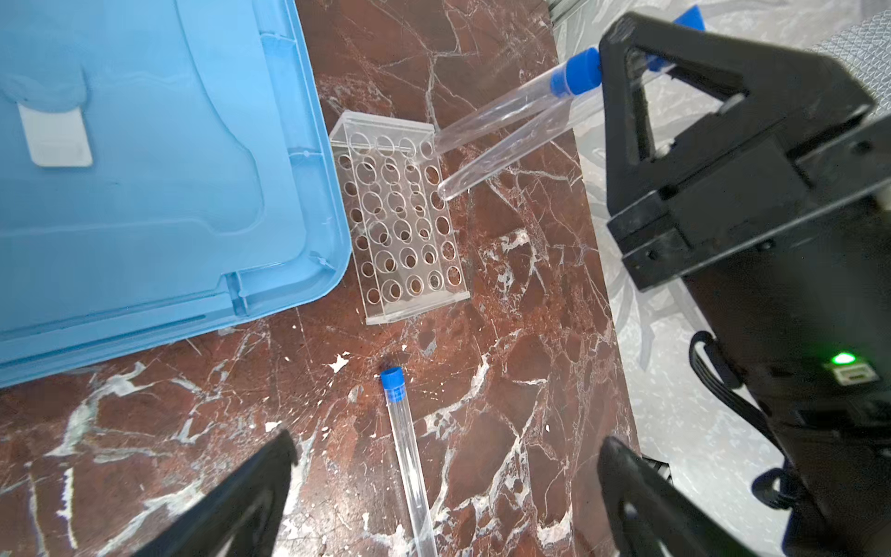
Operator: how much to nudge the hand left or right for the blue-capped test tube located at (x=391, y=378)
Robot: Left: 3.5 centimeters.
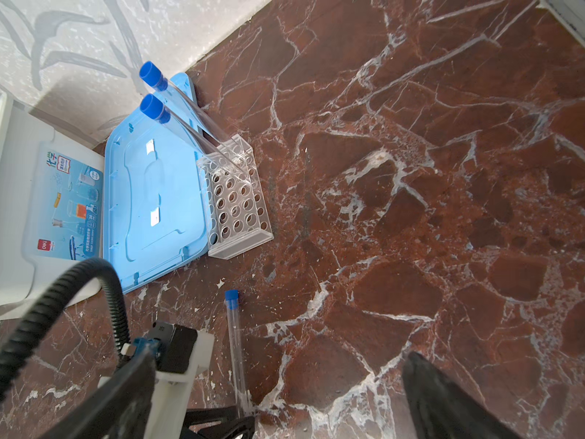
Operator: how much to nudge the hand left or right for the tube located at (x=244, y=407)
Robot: Left: 3.2 centimeters.
